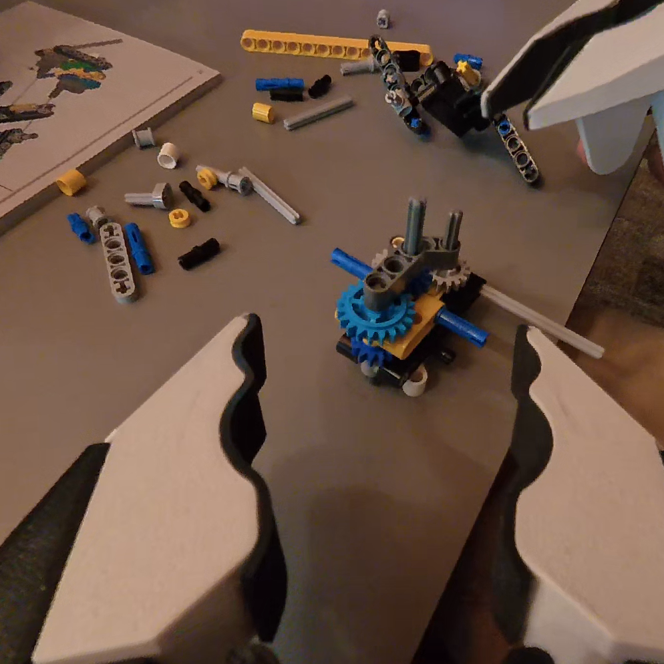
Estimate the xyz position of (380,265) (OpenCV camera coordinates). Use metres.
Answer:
(0.015, -0.017, 0.146)

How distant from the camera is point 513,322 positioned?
0.191 metres

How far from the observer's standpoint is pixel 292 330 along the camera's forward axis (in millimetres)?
191

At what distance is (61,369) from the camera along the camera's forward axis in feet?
0.600

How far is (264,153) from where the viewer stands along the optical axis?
25.4 cm

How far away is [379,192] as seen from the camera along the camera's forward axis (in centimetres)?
23.7

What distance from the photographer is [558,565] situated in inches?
2.57

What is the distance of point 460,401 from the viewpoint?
17.1 cm

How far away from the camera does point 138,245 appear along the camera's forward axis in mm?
211

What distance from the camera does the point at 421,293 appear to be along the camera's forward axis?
0.157 meters

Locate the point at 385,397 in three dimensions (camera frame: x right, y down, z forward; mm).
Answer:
(19, 22, 173)

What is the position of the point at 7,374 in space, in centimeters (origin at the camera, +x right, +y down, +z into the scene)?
(-9.8, 1.5, 18.2)
